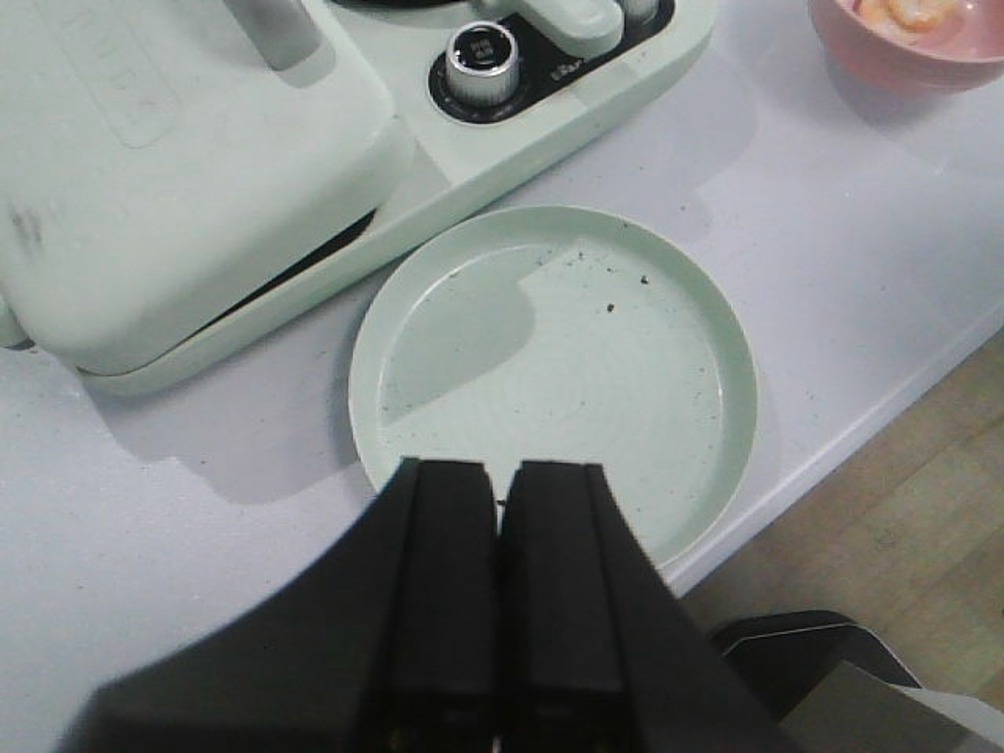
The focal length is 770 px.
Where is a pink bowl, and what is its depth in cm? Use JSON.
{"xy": [938, 69], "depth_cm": 37.9}
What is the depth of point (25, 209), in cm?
28.9
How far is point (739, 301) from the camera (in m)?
0.39
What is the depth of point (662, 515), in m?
0.34
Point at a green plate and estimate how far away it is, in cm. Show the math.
Location: (545, 333)
Edge pixels: (366, 316), (755, 422)
Span in the image = √((755 - 366)² + (422 - 316)²) = 403 px
True span ≈ 18.3 cm
Depth = focal length · true span / span in the image = 770 · 18.3 / 403 = 35.0 cm
